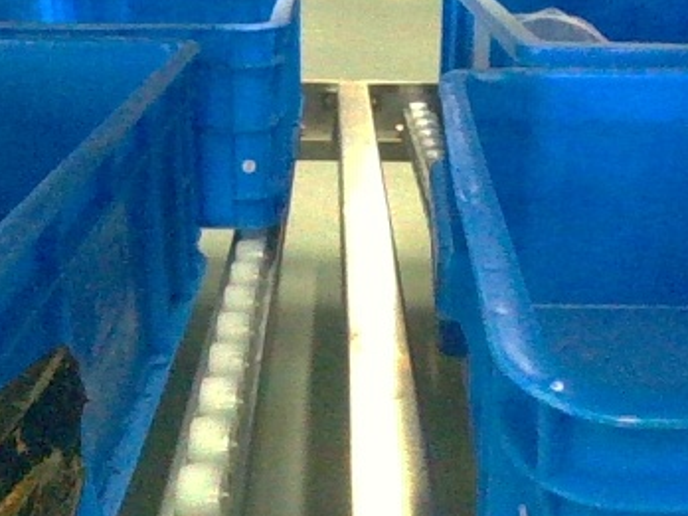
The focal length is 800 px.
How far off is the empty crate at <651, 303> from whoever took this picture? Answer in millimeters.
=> It's about 534 mm away.
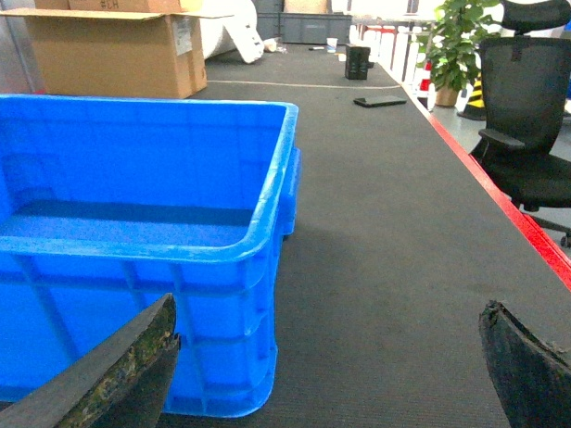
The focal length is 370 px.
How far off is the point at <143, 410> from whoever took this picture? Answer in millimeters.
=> It's about 79 mm away.
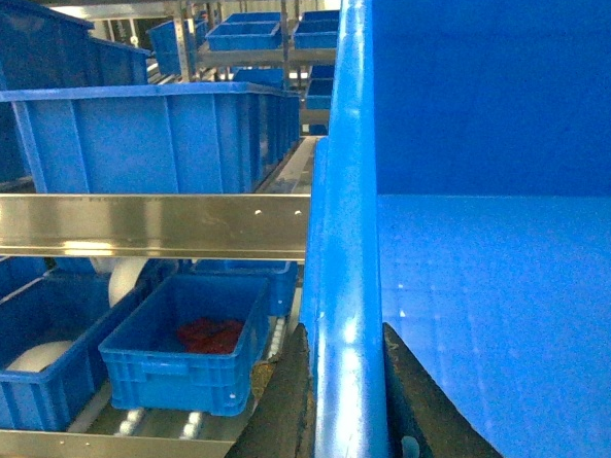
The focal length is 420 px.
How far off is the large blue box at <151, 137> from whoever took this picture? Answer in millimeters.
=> It's about 578 mm away.
